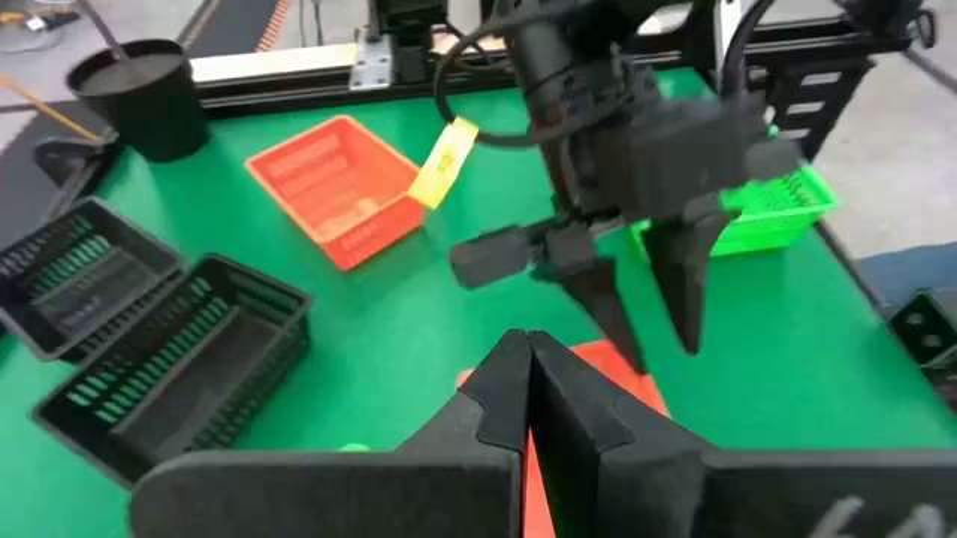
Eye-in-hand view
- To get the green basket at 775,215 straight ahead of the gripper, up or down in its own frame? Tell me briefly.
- It's down.
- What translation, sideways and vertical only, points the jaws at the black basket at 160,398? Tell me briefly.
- Just 26.0cm to the left and 16.1cm down.
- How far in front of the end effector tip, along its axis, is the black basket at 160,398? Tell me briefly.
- Looks like 21.9cm.
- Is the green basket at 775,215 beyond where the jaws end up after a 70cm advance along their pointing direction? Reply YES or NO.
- NO
